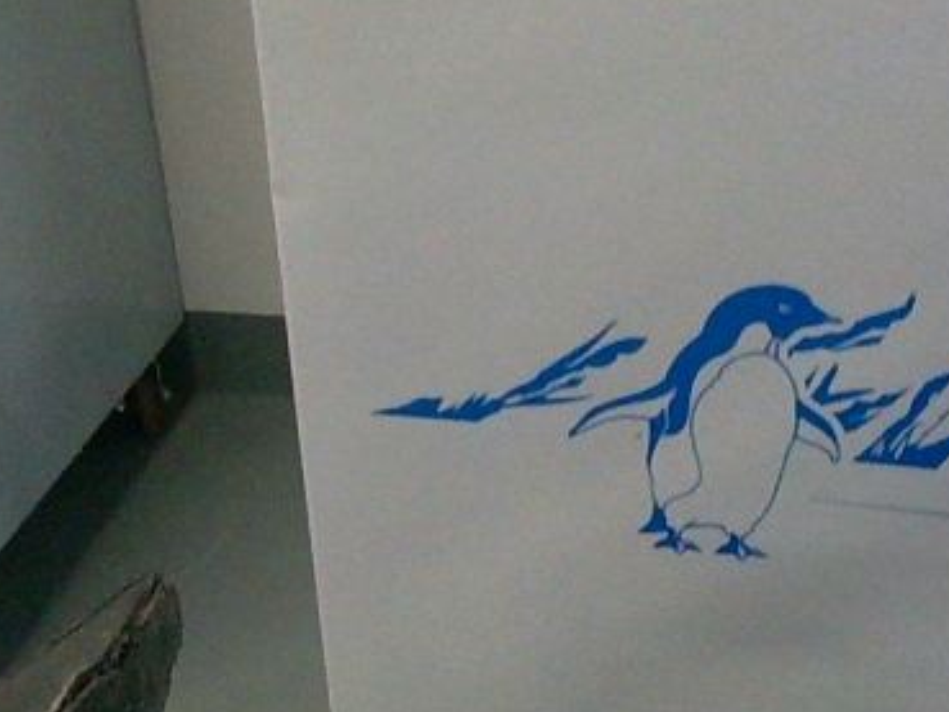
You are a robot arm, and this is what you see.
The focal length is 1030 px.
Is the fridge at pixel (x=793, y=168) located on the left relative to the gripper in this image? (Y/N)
N

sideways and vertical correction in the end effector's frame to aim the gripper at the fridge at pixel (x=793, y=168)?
right: 92 millimeters, then down: 34 millimeters

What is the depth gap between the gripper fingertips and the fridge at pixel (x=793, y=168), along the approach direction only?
258 millimeters

